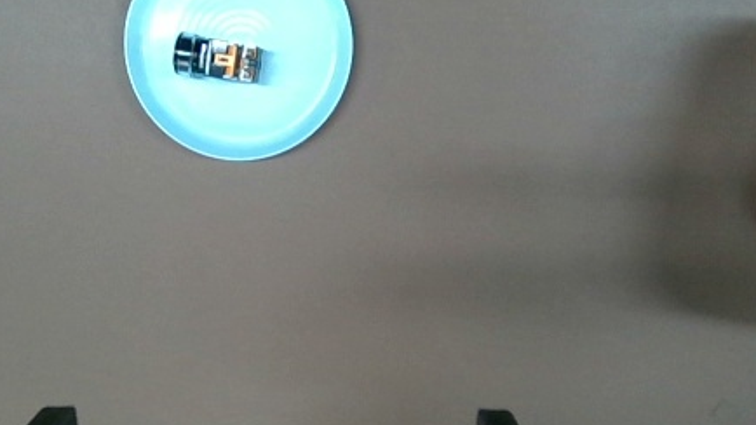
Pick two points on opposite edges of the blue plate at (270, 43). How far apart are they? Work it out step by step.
Actual span ≈ 18.5 cm
Endpoints: (126, 43), (352, 43)
Apparent span = 352 − 126 = 226 px
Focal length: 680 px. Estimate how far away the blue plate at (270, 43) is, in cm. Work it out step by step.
Depth = focal length × actual span / apparent span = 680 × 18.5 / 226 = 55.7 cm
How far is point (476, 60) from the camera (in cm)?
56.0
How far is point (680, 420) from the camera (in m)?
0.606
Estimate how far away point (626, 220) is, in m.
0.578
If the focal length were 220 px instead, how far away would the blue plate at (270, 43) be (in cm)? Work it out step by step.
Depth = focal length × actual span / apparent span = 220 × 18.5 / 226 = 18.0 cm
